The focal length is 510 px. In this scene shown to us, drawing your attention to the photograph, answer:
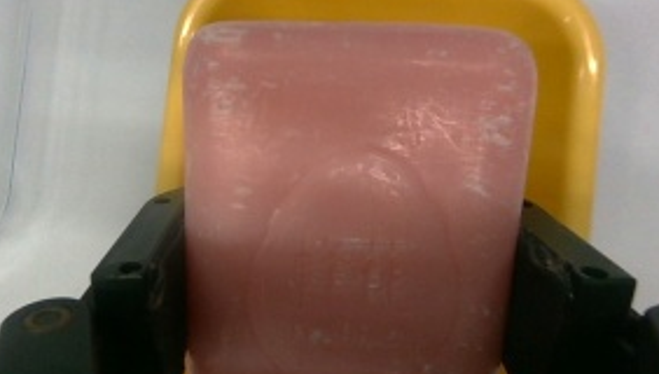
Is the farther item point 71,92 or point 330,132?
point 71,92

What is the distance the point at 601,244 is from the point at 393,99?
0.104 metres

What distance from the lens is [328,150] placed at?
0.221ft

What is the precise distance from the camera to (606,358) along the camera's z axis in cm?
6.9

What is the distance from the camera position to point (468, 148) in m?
0.070

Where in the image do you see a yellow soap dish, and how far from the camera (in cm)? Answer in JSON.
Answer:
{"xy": [566, 64], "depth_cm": 11.3}

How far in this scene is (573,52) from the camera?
0.112m

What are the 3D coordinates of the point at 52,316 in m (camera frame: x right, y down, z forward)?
(-0.036, 0.017, 0.063)

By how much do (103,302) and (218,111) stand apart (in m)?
0.030

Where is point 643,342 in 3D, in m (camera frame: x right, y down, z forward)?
(0.039, 0.019, 0.066)

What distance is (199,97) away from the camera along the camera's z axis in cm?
6.9

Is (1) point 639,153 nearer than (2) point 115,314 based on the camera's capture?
No

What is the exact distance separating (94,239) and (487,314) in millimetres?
117

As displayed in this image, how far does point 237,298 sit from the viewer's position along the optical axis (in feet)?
0.232

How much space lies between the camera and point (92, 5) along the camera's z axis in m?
0.152

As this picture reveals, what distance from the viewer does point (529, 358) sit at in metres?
0.073

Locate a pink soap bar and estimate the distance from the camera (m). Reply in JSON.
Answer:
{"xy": [356, 239], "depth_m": 0.068}
